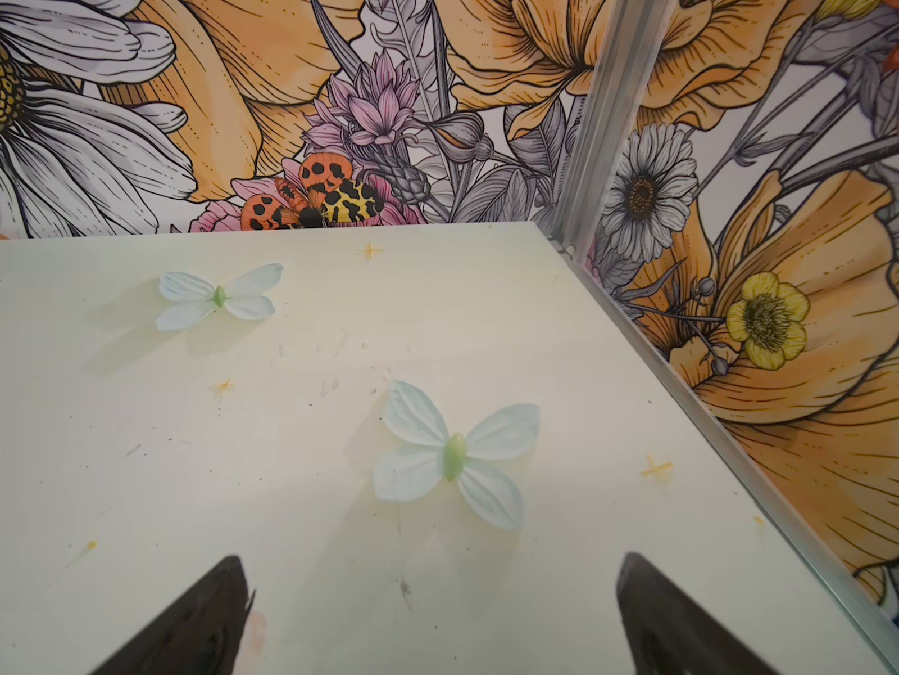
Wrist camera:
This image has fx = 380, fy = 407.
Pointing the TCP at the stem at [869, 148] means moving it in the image up.
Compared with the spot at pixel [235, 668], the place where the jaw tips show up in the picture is higher.
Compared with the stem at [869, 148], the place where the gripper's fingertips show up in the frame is lower.
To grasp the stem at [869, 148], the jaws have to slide right.
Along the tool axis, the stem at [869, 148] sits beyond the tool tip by 0.177 meters.
